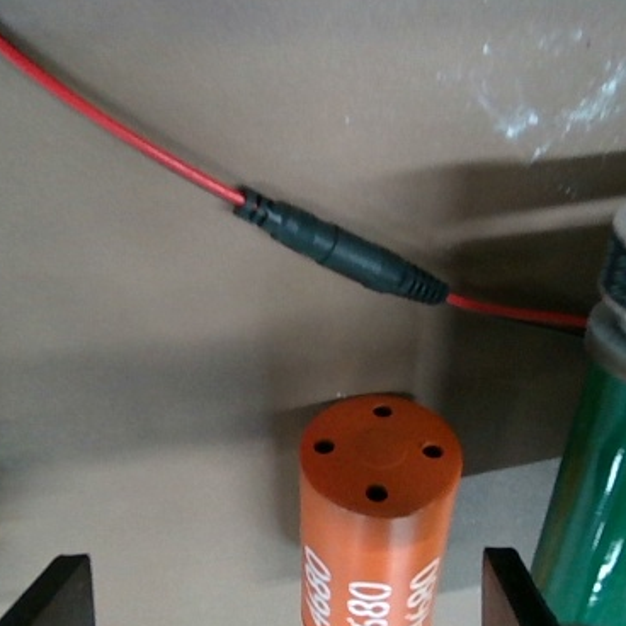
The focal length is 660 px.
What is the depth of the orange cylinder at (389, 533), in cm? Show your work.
True size ≈ 4.0 cm
Opposite edges: (301, 533), (448, 533)
Size in the image = 448 - 301 = 147 px
Distance from the camera = focal length * true size / size in the image = 660 * 4.0 / 147 = 18.0 cm
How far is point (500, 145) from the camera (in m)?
0.160
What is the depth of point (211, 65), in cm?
13.5
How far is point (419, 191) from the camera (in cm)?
16.3
